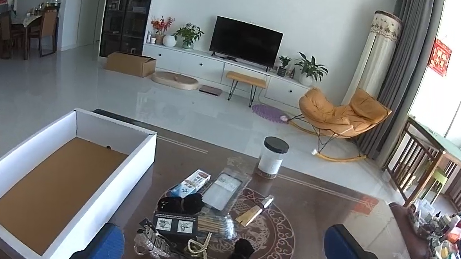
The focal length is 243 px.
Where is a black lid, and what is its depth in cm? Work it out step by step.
Pixel: (276, 145)
Edge pixels: (264, 139), (288, 150)
Size in pixels = sqrt((288 - 264)^2 + (150 - 139)^2) = 26 px
True size ≈ 8.3 cm
Distance from the camera = focal length * true size / size in pixels = 243 * 8.3 / 26 = 77.6 cm
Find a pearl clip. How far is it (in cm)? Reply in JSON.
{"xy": [200, 246], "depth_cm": 50.6}
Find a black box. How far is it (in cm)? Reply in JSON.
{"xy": [176, 222], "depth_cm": 51.0}
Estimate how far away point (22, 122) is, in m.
1.670
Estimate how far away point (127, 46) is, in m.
3.367
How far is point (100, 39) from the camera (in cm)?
338.8
